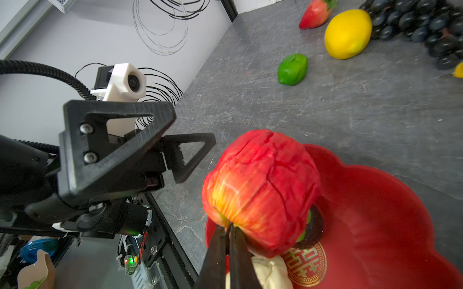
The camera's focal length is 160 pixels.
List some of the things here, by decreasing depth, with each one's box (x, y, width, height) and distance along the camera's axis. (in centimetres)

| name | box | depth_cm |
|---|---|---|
| green lime | [277, 53, 31, 33] | 31.9 |
| yellow lemon | [325, 9, 47, 50] | 27.1 |
| red plastic plate | [282, 144, 181, 145] | 17.1 |

